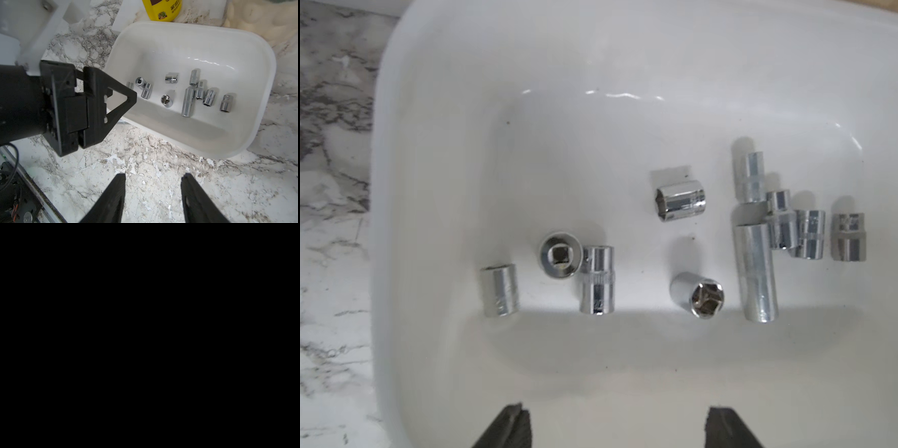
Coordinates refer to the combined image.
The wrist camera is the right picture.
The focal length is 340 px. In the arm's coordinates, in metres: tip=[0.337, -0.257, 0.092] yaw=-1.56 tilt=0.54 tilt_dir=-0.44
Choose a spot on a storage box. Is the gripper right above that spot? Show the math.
Storage box: at (388, 155)
Spot straight below the gripper: (577, 339)
Error right in the picture ≈ -0.060 m
Error up in the picture ≈ 0.070 m
Picture right, in the arm's axes = (cos(yaw), sin(yaw)) = (cos(-1.56), sin(-1.56)) = (0.011, -1.000)
Picture up, in the arm's axes = (-sin(yaw), cos(yaw)) = (1.000, 0.011)
Move = error right × picture right + error up × picture up = -0.060 × (0.011, -1.000) + 0.070 × (1.000, 0.011) = (0.069, 0.061) m
Target = tip + move = (0.337, -0.257) + (0.069, 0.061) = (0.406, -0.196) m
Distance to move = √(0.069² + 0.061²) = 0.092 m
Lined up (within 0.02 m)? 0.092 ≥ 0.02, so no
